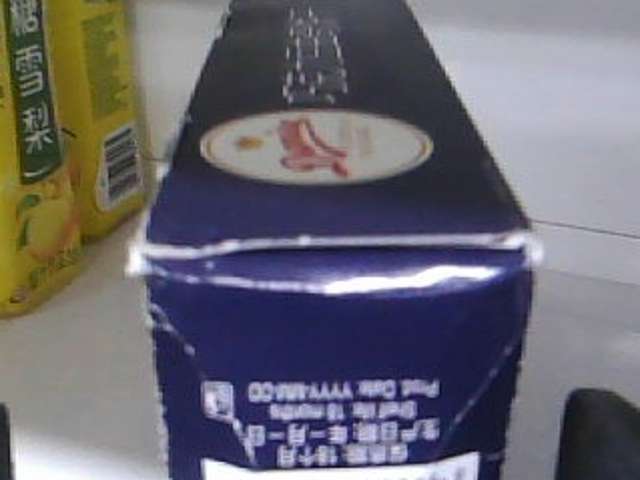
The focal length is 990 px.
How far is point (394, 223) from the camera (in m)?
0.107
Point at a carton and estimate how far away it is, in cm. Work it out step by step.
Position in the image: (332, 434)
Edges: (155, 364), (520, 364)
Size in pixels = 520 - 155 = 365 px
Physical size ≈ 3.9 cm
Depth = focal length · physical size / size in pixels = 990 · 3.9 / 365 = 10.6 cm
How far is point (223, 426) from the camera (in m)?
0.107
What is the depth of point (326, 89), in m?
0.160
